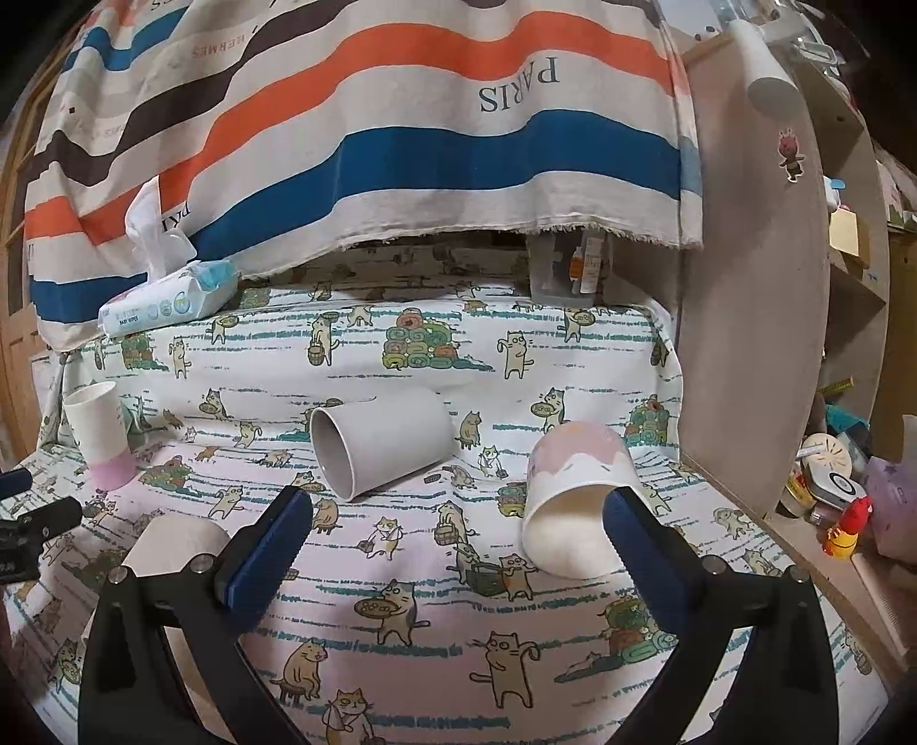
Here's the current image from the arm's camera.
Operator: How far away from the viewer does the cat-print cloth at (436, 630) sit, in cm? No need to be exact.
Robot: ~16 centimeters
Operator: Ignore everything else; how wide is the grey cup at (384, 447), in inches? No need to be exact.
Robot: ~3 inches
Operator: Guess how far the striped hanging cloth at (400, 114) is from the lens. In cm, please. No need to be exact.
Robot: ~25 centimeters
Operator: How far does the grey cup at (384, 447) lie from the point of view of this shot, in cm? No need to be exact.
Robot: ~27 centimeters
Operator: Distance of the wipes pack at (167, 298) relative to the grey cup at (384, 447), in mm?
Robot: ~326 millimeters
